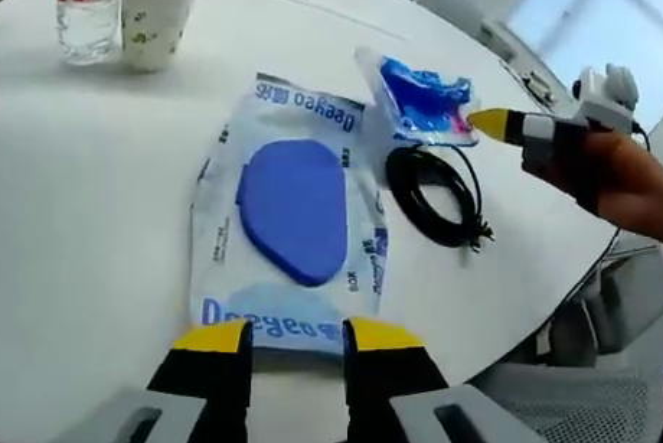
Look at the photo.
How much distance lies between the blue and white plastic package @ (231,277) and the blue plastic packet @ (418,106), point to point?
The distance is about 22.0 centimeters.
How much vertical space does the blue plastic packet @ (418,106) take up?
I'd say 7.3 centimeters.
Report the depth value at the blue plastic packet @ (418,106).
About 25.9 centimeters from the camera.
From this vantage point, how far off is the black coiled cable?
About 26.1 centimeters from the camera.
